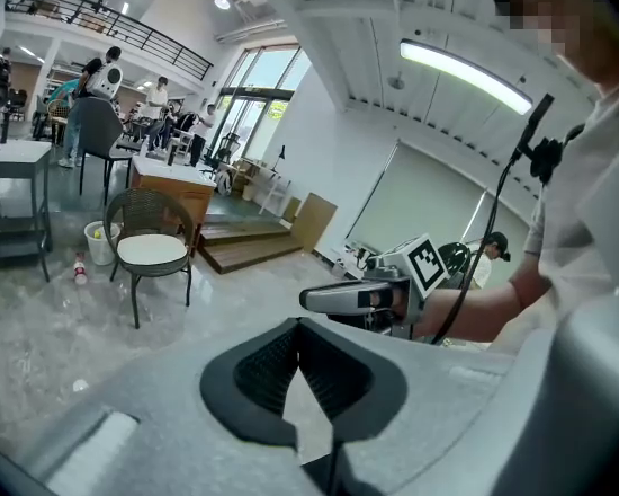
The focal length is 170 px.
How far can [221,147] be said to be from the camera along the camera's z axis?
312.8 cm

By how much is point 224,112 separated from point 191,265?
551.0 cm

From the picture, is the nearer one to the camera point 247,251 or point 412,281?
point 412,281

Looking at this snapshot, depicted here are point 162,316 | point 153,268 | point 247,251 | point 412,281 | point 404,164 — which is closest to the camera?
point 412,281

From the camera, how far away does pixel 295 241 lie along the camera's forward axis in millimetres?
3115

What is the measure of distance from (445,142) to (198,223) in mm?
3651

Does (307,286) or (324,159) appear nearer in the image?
(307,286)

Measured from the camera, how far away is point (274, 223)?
3.067 m

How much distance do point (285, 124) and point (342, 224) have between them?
8.206 ft

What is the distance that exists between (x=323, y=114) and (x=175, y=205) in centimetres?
322.6

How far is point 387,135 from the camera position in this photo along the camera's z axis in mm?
2466

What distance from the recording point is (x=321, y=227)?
3.108 meters

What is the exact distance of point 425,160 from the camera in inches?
94.70

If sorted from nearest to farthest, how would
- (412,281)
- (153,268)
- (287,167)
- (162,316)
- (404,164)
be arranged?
(412,281) → (153,268) → (162,316) → (404,164) → (287,167)

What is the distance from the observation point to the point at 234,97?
13.012ft

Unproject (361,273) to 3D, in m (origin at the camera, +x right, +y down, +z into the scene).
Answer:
(0.903, 0.442, 2.881)

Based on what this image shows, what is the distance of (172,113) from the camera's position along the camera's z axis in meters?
3.343

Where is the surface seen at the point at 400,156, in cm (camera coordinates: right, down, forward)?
(160.4, -158.1, 255.3)

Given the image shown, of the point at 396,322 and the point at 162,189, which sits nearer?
the point at 396,322

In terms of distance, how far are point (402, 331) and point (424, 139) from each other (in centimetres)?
330.8

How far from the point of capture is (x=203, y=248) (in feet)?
5.213

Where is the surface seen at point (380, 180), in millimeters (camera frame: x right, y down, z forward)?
(1270, -1167, 2754)

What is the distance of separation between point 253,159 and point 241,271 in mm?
2672
